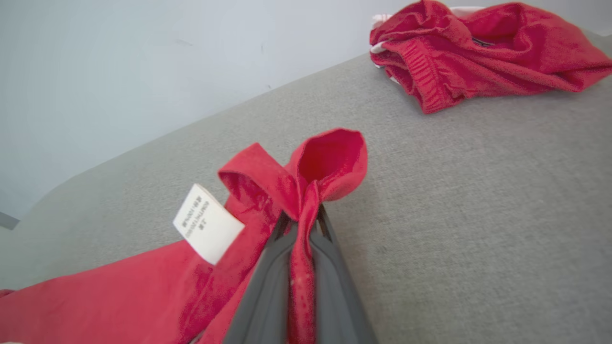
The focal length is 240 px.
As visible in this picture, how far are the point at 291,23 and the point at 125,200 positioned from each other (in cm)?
47.4

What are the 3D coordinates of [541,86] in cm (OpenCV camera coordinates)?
(19.1, -6.9, 18.1)

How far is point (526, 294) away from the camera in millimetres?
115

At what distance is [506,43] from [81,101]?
2.955ft

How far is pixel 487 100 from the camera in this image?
0.655ft

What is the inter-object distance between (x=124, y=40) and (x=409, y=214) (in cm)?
68.9

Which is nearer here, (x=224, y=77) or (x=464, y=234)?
(x=464, y=234)

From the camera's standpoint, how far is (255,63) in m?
0.583

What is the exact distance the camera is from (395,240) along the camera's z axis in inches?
6.02

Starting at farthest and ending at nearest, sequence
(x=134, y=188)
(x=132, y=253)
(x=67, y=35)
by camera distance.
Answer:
(x=67, y=35) > (x=134, y=188) > (x=132, y=253)

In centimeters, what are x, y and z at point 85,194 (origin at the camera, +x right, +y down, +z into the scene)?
(-38.8, 3.9, 40.5)

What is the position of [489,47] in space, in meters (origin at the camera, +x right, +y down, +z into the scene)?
(0.155, -0.105, 0.192)

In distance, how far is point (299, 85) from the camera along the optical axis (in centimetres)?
35.3

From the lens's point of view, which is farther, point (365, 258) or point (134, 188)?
point (134, 188)

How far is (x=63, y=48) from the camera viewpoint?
525 mm

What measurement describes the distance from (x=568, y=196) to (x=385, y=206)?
0.107m

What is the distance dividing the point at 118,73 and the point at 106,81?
48 mm

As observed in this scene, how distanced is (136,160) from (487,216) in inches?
18.87

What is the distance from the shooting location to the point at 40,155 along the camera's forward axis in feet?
2.480

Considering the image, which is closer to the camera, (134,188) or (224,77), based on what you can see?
(134,188)

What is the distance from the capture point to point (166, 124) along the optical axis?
2.292 ft

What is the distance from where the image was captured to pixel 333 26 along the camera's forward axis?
53.2 centimetres

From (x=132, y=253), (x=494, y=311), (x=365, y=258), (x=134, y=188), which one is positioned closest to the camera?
(x=494, y=311)
